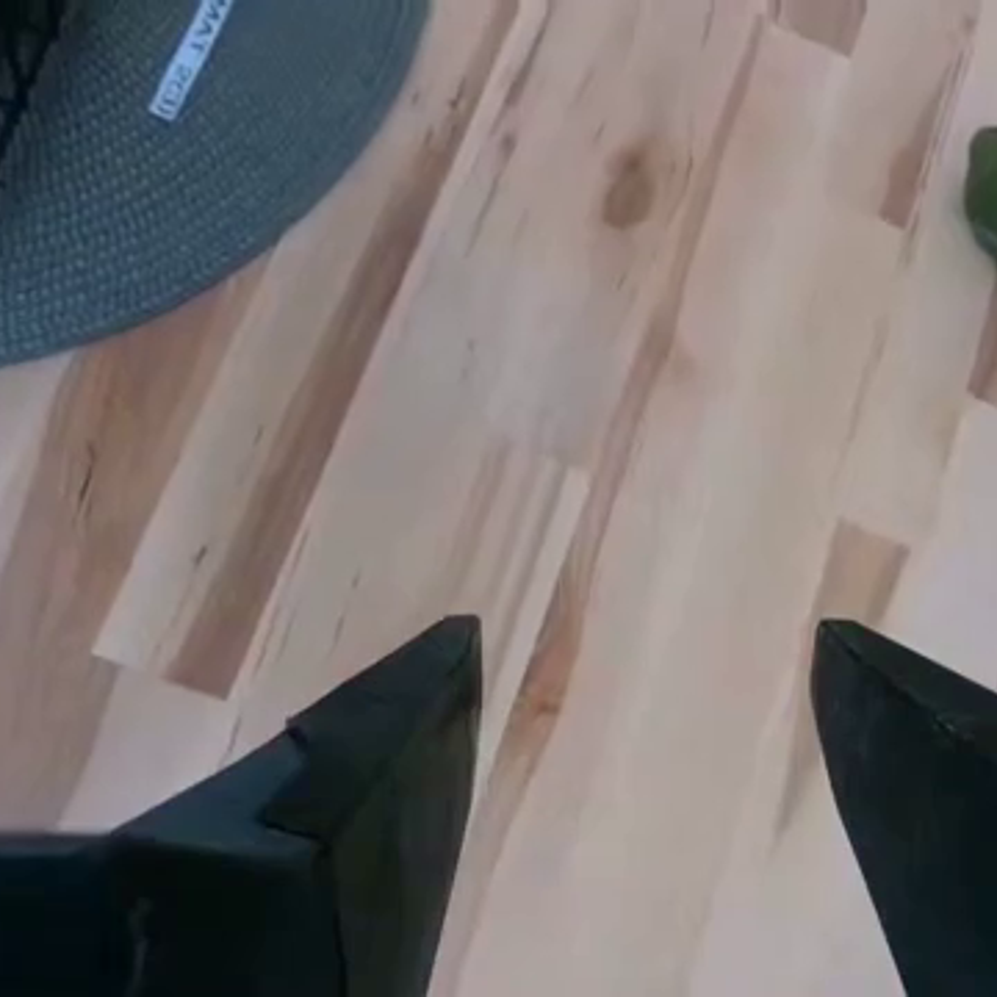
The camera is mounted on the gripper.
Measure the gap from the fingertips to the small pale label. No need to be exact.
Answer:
I estimate 12 inches.
